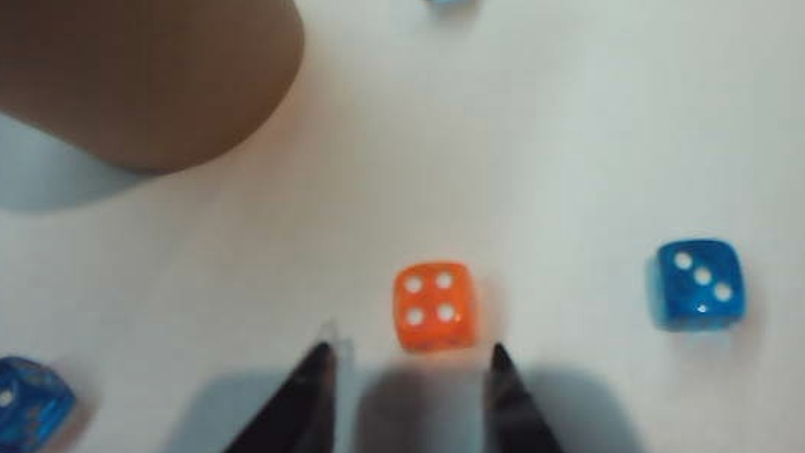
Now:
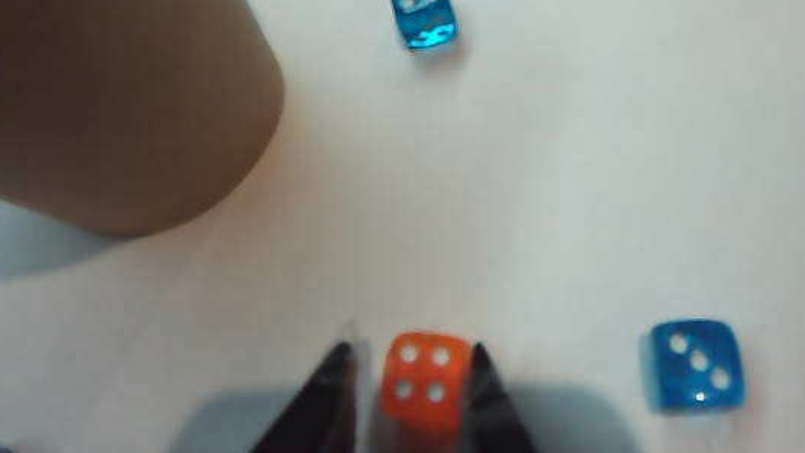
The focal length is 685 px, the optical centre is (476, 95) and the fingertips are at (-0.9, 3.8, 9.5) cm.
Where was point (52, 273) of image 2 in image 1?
[76, 208]
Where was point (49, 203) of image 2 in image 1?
[72, 132]
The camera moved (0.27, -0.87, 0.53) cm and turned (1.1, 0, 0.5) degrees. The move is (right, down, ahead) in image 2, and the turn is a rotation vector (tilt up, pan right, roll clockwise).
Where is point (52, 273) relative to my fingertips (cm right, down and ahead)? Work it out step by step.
In image 1: (76, 208)
Lens distortion: small
Without the rotation = (76, 208) rotated by (-1.1, 0, -0.5) degrees = (76, 225)
Parallax in y = 225 - 273 = -48 px
Pixels from centre = 225 - 95 = 130 px
Depth = (focal length * move down - pixels from centre * move ahead) / parallax = (685 * (-0.87) - 130 * 0.53) / (-48) = (-595.95 - 68.9) / (-48) = -664.85 / (-48) = 13.9 cm
Right of the camera = (x - centre x) * depth / focal length = (52 - 476) * 13.9 / 685 = -8.6 cm
Down from the camera = (y - centre y) * depth / focal length = (273 - 95) * 13.9 / 685 = 3.6 cm
Offset = (right, down, depth) - fingertips = (-8.6, 3.6, 13.9) - (-0.9, 3.8, 9.5) = (-7.7, -0.2, 4.4) cm
Would closing now pinch that exact spot? no
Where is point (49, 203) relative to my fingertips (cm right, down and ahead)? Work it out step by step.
In image 1: (72, 132)
Lens distortion: small
Without the rotation = (72, 132) rotated by (-1.1, 0, -0.5) degrees = (72, 149)
Parallax in y = 149 - 203 = -54 px
Pixels from centre = 149 - 95 = 54 px
Depth = (focal length * move down - pixels from centre * move ahead) / parallax = (685 * (-0.87) - 54 * 0.53) / (-54) = (-595.95 - 28.62) / (-54) = -624.57 / (-54) = 11.6 cm
Right of the camera = (x - centre x) * depth / focal length = (49 - 476) * 11.6 / 685 = -7.2 cm
Down from the camera = (y - centre y) * depth / focal length = (203 - 95) * 11.6 / 685 = 1.8 cm
Offset = (right, down, depth) - fingertips = (-7.2, 1.8, 11.6) - (-0.9, 3.8, 9.5) = (-6.3, -2.0, 2.1) cm
Would closing now pinch that exact spot? no
